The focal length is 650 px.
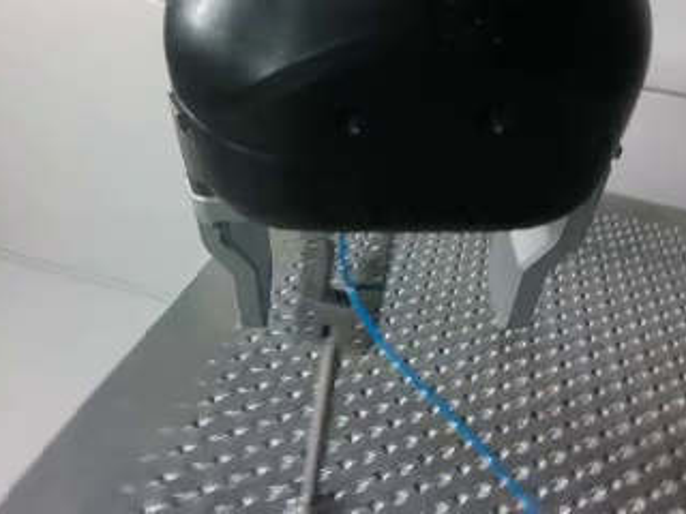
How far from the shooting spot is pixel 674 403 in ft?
1.389

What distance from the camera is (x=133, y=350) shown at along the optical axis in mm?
390

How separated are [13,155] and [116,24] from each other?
42.8 centimetres

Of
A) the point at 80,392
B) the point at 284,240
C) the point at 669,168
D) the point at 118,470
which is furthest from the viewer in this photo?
the point at 80,392

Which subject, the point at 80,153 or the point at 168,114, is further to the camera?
the point at 80,153

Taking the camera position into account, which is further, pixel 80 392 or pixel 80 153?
pixel 80 153

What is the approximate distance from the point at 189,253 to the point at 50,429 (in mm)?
479

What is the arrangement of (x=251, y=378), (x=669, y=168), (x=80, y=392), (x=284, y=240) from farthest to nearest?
(x=80, y=392) → (x=669, y=168) → (x=284, y=240) → (x=251, y=378)

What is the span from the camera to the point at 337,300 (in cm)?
24.5

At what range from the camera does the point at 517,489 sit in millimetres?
338

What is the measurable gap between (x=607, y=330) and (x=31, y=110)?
129.7cm

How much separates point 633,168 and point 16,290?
1.324 m

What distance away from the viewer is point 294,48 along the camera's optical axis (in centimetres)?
7.6

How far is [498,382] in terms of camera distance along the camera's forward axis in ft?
1.355

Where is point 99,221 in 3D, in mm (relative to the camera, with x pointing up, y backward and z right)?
(81, -1489, -557)

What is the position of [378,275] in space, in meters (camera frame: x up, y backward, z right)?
(-0.007, -0.237, 0.013)

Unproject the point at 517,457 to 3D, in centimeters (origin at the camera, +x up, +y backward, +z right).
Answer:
(-11.0, -35.9, 9.6)

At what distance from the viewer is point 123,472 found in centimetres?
31.4

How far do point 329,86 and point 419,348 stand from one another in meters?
0.366

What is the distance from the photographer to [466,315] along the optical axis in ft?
1.556

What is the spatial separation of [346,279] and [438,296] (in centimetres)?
25.8

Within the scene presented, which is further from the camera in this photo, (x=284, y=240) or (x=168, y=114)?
(x=168, y=114)

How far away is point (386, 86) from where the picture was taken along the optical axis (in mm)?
78
